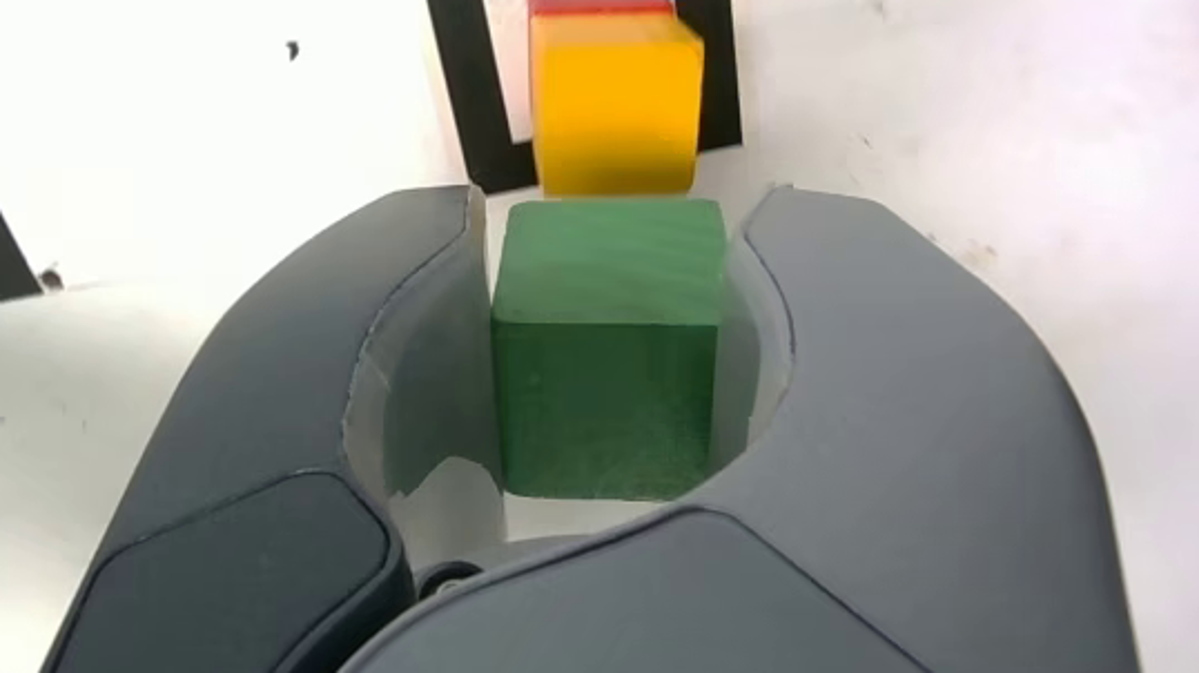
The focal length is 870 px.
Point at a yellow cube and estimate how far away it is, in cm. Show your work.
Location: (616, 79)
Opposite edges: (533, 104), (698, 104)
Apparent size = 698 - 533 = 165 px
Actual size ≈ 4.0 cm
Depth = focal length × actual size / apparent size = 870 × 4.0 / 165 = 21.1 cm
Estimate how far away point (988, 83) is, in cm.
29.8
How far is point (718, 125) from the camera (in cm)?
30.4
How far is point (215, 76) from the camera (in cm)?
29.4
